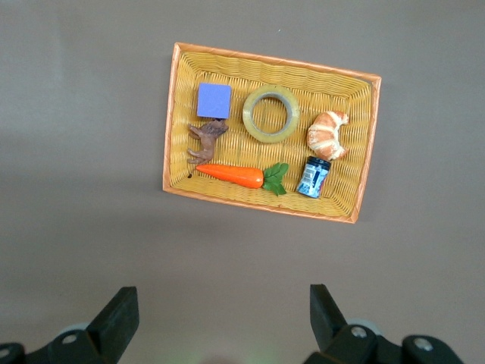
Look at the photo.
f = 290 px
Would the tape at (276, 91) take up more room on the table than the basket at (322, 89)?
No.

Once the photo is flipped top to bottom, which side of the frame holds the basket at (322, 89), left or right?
Right.

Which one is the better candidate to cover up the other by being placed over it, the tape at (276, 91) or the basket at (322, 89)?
The basket.

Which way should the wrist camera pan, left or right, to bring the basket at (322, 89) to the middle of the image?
Right.

